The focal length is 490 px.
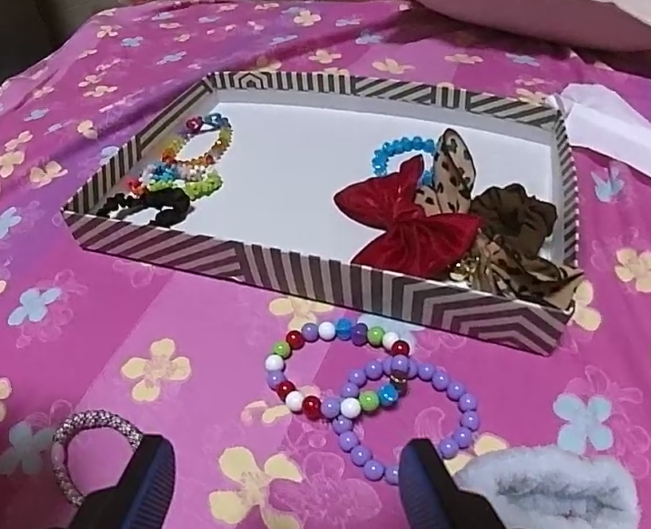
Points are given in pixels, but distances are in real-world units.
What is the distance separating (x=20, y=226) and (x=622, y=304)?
466mm

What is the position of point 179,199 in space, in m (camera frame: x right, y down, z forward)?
(-0.105, -0.048, 0.342)

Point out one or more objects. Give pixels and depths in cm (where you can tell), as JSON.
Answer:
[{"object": "red bow", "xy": [408, 223], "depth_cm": 29.1}, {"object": "sparkly band", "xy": [89, 446]}, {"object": "striped box", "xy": [329, 286], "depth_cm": 26.5}, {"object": "fluffy grey scrunchie", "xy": [552, 498], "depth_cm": 15.5}]

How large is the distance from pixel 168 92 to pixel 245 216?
9.21 inches

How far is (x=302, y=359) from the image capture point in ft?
0.836

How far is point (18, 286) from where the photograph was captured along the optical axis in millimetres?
315

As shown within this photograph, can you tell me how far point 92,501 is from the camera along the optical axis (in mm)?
80

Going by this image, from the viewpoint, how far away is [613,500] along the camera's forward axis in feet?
0.495

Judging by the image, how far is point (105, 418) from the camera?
0.744 feet

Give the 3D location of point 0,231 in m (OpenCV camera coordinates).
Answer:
(-0.290, -0.037, 0.370)

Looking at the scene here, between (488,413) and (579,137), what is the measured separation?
0.918 ft

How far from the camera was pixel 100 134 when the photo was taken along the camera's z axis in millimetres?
453

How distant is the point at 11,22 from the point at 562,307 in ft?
5.283

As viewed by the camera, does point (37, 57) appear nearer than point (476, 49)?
No

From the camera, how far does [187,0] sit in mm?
839

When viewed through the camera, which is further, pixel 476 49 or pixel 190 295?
pixel 476 49

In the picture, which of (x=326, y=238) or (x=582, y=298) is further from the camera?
(x=326, y=238)

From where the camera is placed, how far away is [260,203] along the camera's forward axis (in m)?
0.350
